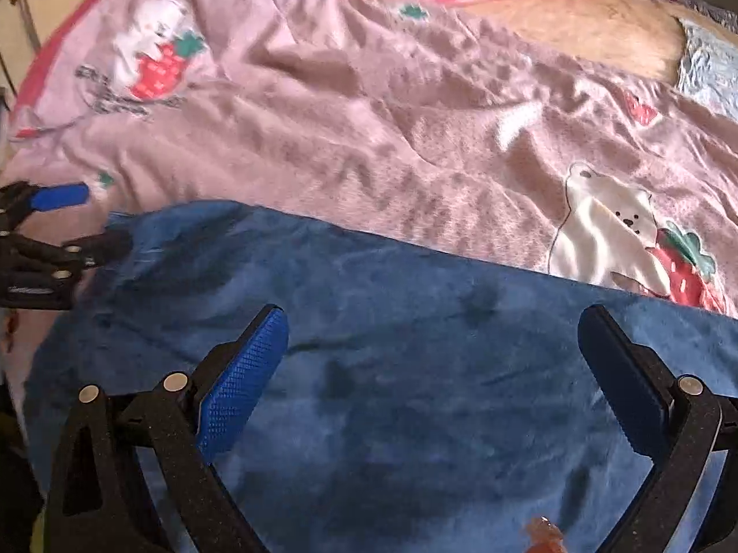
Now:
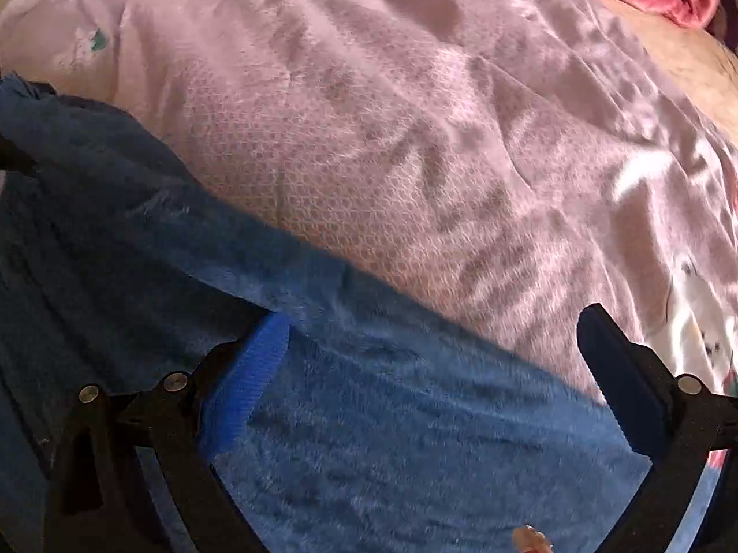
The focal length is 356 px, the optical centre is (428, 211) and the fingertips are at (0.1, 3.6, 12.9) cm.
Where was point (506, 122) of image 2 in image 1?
[408, 133]
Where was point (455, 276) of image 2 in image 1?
[399, 231]
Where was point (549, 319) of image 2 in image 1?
[470, 235]
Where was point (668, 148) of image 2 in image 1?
[548, 98]
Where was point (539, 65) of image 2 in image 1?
[422, 85]
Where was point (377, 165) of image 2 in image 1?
[332, 187]
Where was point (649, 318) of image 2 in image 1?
[557, 215]
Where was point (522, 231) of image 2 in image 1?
[431, 190]
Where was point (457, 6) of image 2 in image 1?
[353, 70]
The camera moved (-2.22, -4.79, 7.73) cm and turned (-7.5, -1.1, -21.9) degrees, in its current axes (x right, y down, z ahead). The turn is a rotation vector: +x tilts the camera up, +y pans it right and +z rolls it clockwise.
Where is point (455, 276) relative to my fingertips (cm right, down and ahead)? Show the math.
Same point in image 1: (399, 231)
Lens distortion: small
Corrected for the turn = (399, 231) rotated by (7.5, 1.1, 21.9) degrees = (409, 174)
Shift in y = 174 - 276 = -102 px
Pixels from centre = 174 - 211 = -37 px
Depth = (focal length × move down - pixels from centre × move ahead) / shift = (356 × (-4.79) - (-37) × 7.73) / (-102) = (-1705.24 - (-286.01)) / (-102) = -1419.23 / (-102) = 13.9 cm
Right of the camera = (x - centre x) × depth / focal length = (455 - 428) × 13.9 / 356 = 1.1 cm
Down from the camera = (y - centre y) × depth / focal length = (276 - 211) × 13.9 / 356 = 2.5 cm
Offset = (right, down, depth) - fingertips = (1.1, 2.5, 13.9) - (0.1, 3.6, 12.9) = (1.0, -1.1, 1.0) cm
If I closed now, would that point be between the fingertips? maybe
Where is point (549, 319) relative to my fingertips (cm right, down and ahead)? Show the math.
Same point in image 1: (470, 235)
Lens distortion: too large to triangulate
Depth ≈ 13.5 cm
Right of the camera ≈ 4.9 cm
Down from the camera ≈ 4.4 cm
Offset = (right, down, depth) - fingertips = (4.9, 4.4, 13.5) - (0.1, 3.6, 12.9) = (4.8, 0.8, 0.6) cm
If I closed now, would that point be between the fingertips? maybe
